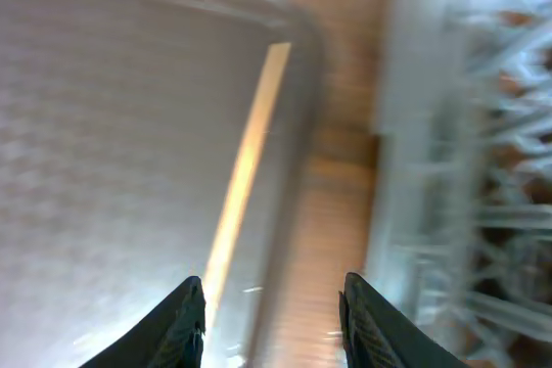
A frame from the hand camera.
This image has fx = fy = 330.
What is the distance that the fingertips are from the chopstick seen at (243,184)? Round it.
0.14 m
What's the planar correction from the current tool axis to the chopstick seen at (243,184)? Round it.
0.02 m left / 0.03 m down
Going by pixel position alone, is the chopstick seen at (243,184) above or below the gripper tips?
above
